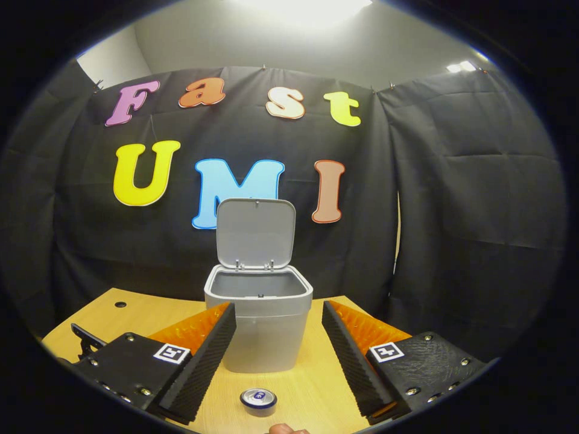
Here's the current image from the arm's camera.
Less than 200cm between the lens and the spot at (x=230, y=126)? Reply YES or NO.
YES
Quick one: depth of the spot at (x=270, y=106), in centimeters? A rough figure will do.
The spot at (x=270, y=106) sits about 71cm away.
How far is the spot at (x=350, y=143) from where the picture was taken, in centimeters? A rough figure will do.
I'd estimate 81cm.
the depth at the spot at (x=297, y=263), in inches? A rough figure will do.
Estimated at 30in.
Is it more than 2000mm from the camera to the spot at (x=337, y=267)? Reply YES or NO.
NO
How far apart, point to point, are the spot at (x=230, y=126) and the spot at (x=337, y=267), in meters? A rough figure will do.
I get 0.83m.
